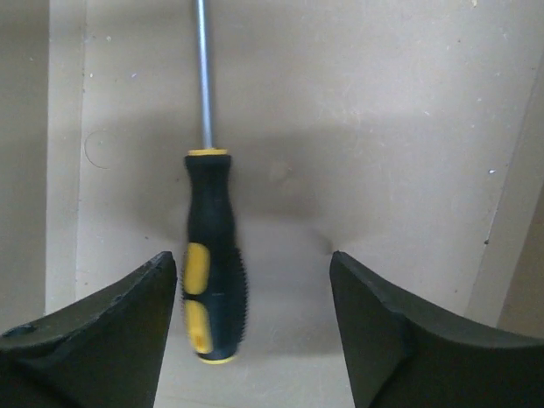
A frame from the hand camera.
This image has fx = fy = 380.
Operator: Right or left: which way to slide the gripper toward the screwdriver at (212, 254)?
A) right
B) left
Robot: B
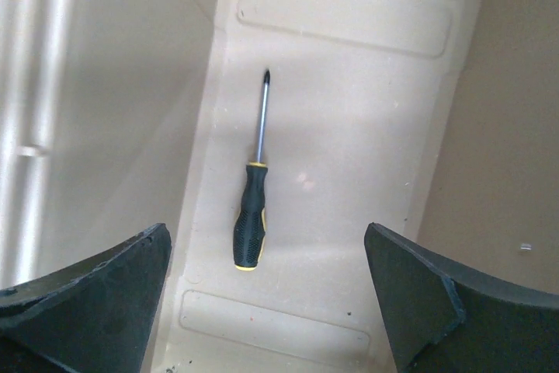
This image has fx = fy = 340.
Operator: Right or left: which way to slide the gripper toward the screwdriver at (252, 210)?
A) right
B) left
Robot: B
